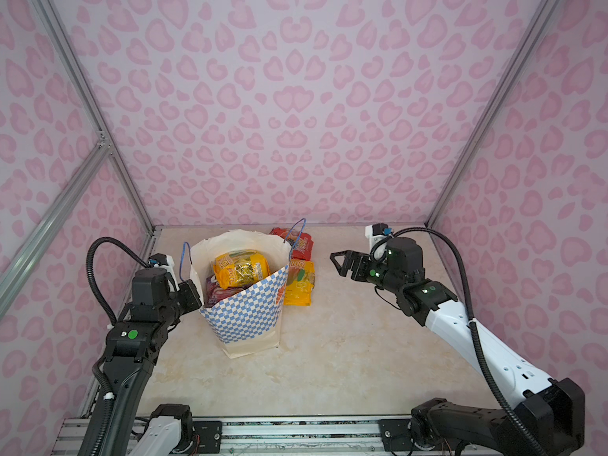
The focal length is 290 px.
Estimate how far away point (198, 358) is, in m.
0.883
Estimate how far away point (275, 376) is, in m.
0.847
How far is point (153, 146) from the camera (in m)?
0.984
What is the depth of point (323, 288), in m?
1.050
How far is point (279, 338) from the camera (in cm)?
89.4
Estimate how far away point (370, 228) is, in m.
0.717
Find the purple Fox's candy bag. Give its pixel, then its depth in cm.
(214, 293), 86.9 cm
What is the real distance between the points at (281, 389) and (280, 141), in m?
0.775
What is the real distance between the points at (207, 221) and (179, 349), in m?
0.546
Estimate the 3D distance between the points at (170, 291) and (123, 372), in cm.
21.7
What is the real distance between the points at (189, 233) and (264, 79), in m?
0.643
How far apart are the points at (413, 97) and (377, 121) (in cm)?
11.6
